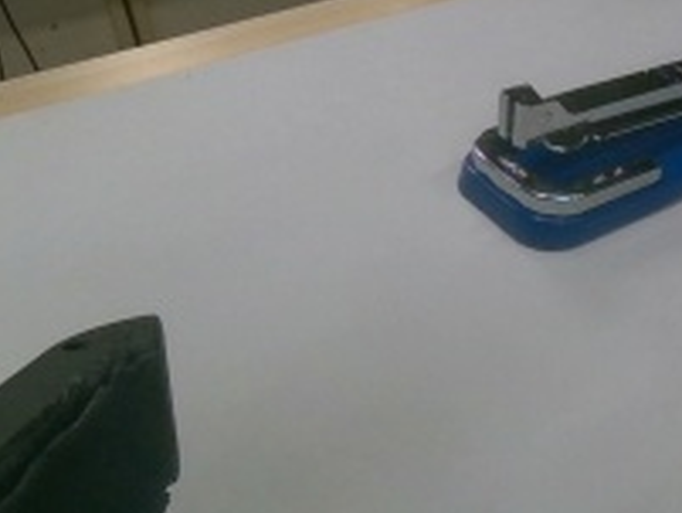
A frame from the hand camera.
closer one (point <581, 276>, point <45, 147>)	point <581, 276>
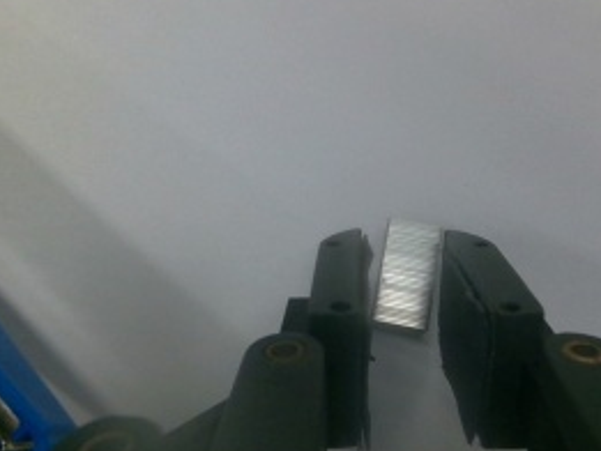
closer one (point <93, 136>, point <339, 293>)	point <339, 293>
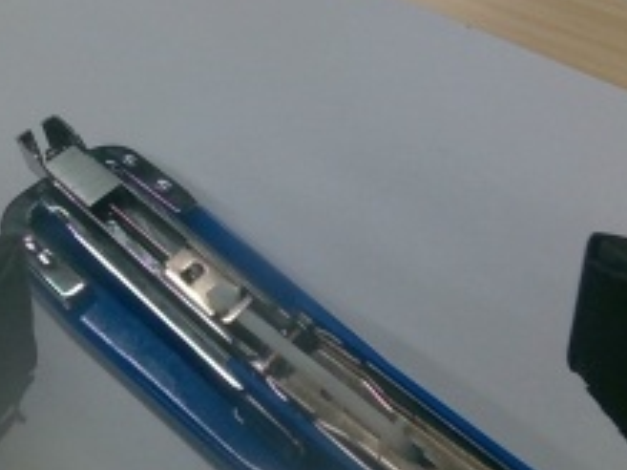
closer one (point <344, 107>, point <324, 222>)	point <324, 222>
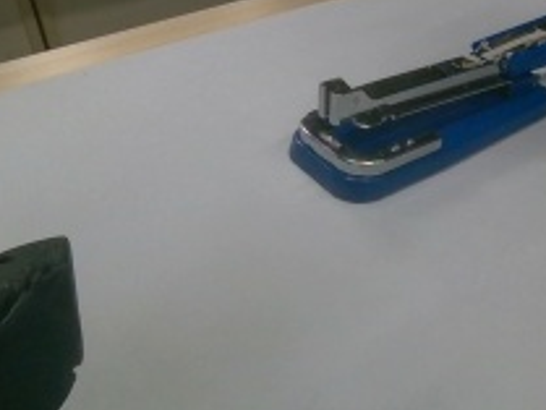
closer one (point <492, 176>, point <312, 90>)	point <492, 176>
